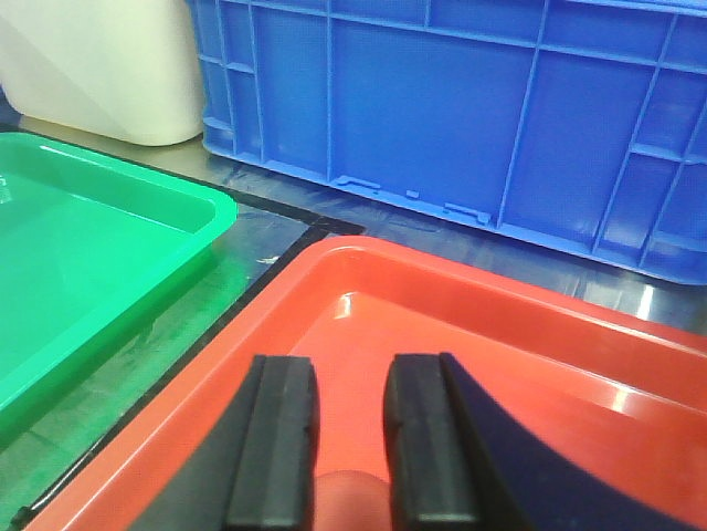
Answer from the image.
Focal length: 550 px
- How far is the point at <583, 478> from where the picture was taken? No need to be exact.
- 73mm.
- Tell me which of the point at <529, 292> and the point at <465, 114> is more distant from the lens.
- The point at <465, 114>.
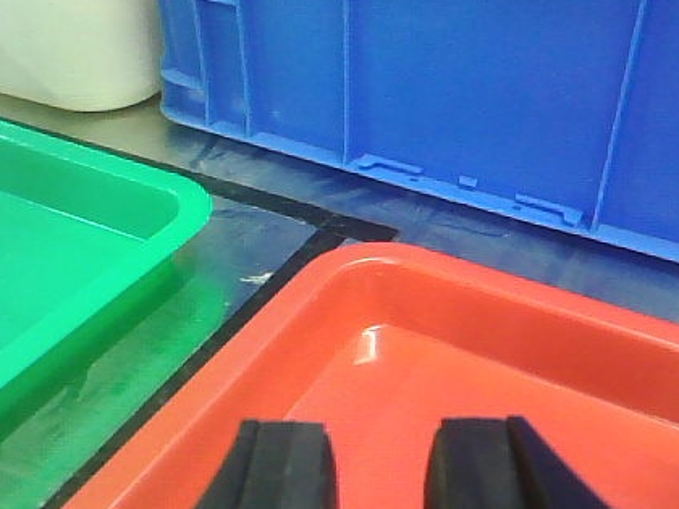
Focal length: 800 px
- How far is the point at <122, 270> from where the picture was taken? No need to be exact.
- 325mm.
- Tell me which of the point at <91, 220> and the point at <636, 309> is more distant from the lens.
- The point at <91, 220>.
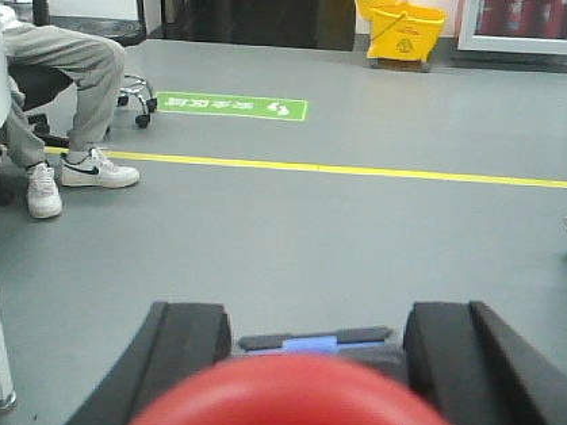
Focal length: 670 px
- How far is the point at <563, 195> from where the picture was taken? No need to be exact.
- 2471mm.
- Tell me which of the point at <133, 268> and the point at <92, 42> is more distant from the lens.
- The point at <92, 42>.
